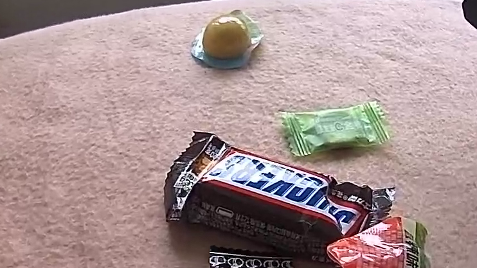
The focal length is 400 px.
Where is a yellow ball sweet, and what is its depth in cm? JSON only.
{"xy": [224, 40], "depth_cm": 19.6}
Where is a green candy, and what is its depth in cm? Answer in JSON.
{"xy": [349, 127], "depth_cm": 17.1}
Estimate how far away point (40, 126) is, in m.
0.17
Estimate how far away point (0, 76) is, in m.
0.20
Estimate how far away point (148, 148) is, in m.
0.17
